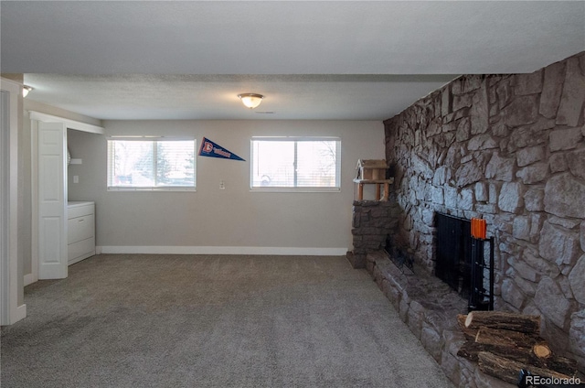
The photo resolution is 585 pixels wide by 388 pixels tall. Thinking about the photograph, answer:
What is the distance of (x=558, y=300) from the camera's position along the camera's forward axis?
6.99 feet

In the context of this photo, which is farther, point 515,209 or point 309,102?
point 309,102

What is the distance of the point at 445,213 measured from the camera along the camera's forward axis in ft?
12.1

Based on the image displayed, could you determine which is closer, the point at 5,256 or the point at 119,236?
the point at 5,256

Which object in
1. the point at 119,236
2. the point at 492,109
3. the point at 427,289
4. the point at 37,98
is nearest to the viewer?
the point at 492,109

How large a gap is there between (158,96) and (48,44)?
2108 mm

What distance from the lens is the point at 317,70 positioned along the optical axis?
8.34ft

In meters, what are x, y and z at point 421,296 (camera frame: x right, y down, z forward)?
(1.15, 0.91, 3.19)

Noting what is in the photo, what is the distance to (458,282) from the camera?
3.39 metres

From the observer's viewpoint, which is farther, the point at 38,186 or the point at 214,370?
the point at 38,186

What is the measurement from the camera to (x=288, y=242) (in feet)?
19.9

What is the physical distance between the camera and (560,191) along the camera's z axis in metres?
2.12

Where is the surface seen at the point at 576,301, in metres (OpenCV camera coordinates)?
(1.58, 0.60, 2.00)

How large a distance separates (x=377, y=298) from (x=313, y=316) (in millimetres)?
868

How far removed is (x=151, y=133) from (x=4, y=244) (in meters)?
3.25

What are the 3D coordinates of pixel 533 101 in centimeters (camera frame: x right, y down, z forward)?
(159, -61, 237)

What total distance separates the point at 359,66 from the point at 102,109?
408 centimetres

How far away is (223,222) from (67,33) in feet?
14.2

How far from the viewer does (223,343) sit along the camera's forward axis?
2.84 meters

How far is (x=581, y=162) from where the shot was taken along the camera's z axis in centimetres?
198

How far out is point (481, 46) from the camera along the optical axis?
2.04m

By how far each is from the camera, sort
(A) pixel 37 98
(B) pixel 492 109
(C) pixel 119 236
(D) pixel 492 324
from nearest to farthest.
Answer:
(D) pixel 492 324
(B) pixel 492 109
(A) pixel 37 98
(C) pixel 119 236

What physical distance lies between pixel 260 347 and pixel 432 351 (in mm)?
1289
